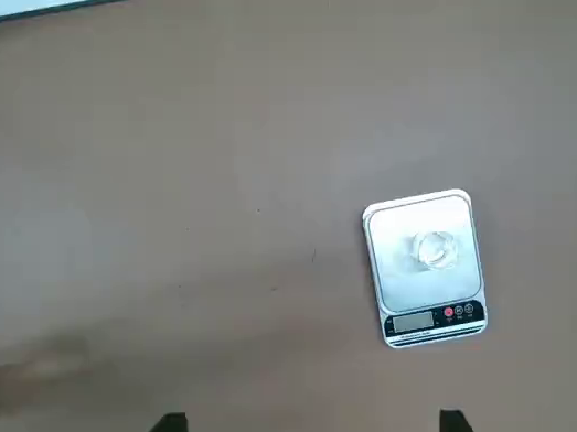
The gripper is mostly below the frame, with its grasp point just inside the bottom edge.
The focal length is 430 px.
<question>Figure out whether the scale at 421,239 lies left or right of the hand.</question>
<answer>right</answer>
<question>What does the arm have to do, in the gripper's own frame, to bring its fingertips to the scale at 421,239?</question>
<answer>right by 113mm, up by 39mm and forward by 413mm</answer>
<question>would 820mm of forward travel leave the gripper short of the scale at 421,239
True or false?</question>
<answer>false</answer>
